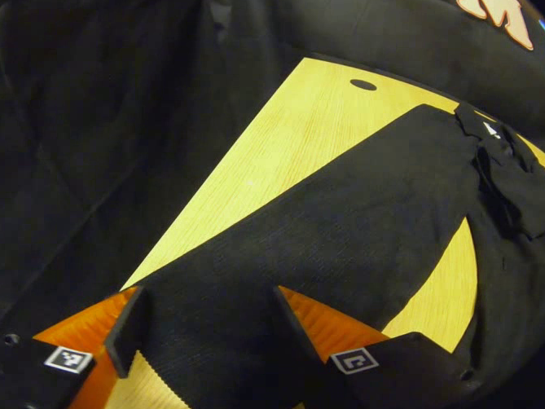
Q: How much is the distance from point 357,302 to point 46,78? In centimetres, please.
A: ~37.1 cm.
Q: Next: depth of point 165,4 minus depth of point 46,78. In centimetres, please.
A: ~13.9 cm.
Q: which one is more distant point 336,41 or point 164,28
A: Point 336,41.
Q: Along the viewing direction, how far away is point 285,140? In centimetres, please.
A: ~26.3 cm.
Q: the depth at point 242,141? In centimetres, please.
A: ~25.4 cm.
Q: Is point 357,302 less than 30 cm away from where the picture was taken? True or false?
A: True.
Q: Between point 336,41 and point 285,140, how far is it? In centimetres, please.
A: ~58.6 cm.
